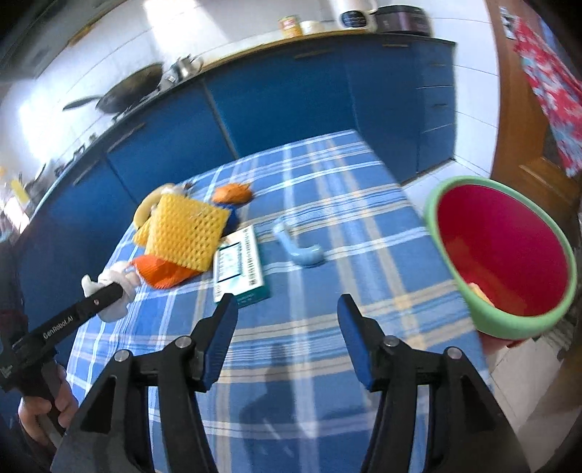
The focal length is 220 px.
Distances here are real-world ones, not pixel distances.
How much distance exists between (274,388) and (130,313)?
23.0 centimetres

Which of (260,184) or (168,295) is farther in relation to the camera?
(260,184)

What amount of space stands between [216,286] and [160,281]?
9.6 cm

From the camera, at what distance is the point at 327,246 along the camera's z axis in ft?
0.737

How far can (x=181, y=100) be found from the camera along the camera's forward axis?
504mm

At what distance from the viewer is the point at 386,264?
189 mm

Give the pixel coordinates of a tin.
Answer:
(290,26)

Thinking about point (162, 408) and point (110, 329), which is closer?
point (162, 408)

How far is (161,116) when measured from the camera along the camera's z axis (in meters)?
0.507

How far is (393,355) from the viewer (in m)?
0.067

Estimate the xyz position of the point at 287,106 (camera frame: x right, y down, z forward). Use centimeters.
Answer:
(-0.6, -43.7, 63.0)

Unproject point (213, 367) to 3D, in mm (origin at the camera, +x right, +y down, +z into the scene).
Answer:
(-30, 50, 74)

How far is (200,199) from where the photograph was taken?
390 mm

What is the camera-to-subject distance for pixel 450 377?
5.1 centimetres

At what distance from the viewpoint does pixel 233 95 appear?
1.819 ft

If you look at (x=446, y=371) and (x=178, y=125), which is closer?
(x=446, y=371)

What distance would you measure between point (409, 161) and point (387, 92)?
0.400 meters

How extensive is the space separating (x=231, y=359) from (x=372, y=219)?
0.198 meters
